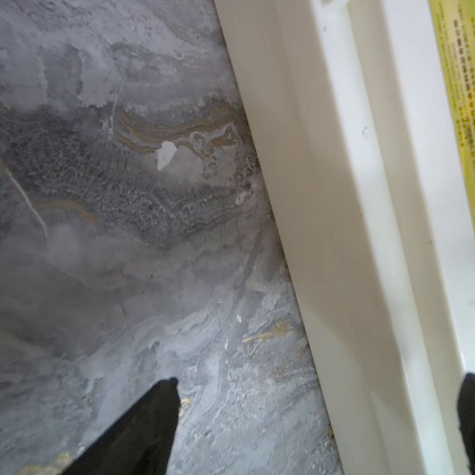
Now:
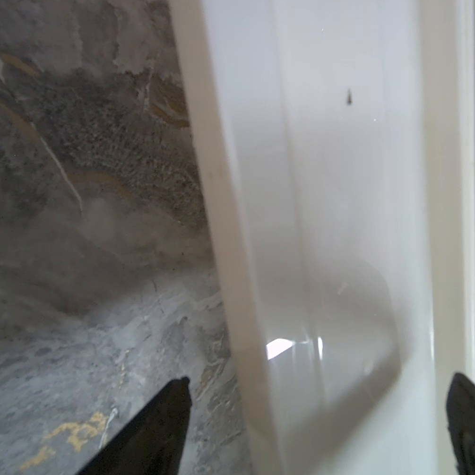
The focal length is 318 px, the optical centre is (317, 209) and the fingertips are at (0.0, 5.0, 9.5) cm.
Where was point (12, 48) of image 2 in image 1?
out of view
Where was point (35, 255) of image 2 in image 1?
out of view
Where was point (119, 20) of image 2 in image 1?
[83, 61]
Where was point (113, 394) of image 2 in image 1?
[80, 431]
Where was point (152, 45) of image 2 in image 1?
[115, 81]
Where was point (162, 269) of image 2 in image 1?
[131, 292]
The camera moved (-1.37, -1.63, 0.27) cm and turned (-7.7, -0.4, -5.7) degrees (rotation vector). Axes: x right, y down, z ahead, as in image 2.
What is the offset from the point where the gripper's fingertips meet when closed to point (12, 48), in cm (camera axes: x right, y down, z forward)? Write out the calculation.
In image 1: out of view, so can't triangulate
Estimated depth ≈ 10.0 cm
Right of the camera ≈ -9.6 cm
Down from the camera ≈ -4.8 cm
From the fingertips = (right, down, depth) - fingertips = (-9.6, -4.8, 10.0) - (0.0, 5.0, 9.5) = (-9.6, -9.8, 0.5) cm
Is that point where the fingertips would close? no
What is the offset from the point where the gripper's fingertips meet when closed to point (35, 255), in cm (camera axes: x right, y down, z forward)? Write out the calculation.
In image 1: out of view, so can't triangulate
Estimated depth ≈ 10.8 cm
Right of the camera = (x - centre x) · depth / focal length = (35 - 317) · 10.8 / 318 = -9.6 cm
Down from the camera = (y - centre y) · depth / focal length = (255 - 209) · 10.8 / 318 = 1.6 cm
From the fingertips = (right, down, depth) - fingertips = (-9.6, 1.6, 10.8) - (0.0, 5.0, 9.5) = (-9.6, -3.4, 1.3) cm
Is that point where the fingertips would close? no
